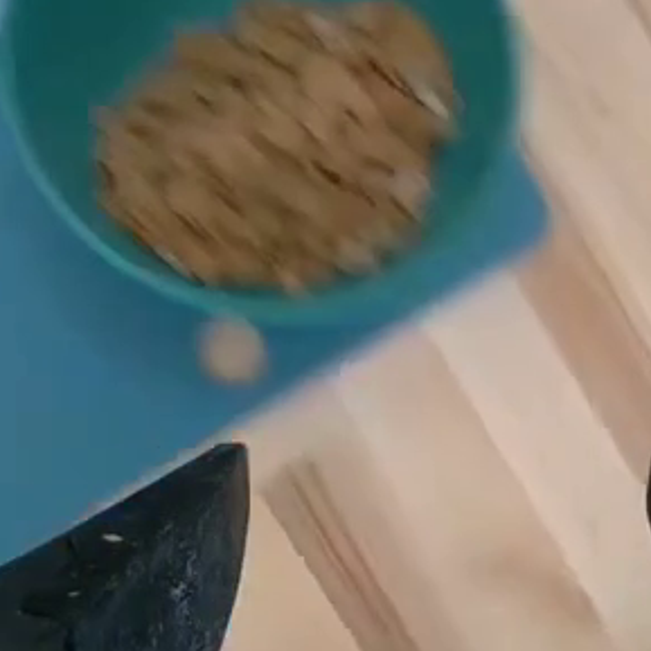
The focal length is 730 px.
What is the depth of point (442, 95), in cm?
25.3
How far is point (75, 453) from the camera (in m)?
0.259
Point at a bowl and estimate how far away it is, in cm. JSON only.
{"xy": [264, 136], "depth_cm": 23.9}
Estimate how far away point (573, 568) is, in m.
0.295
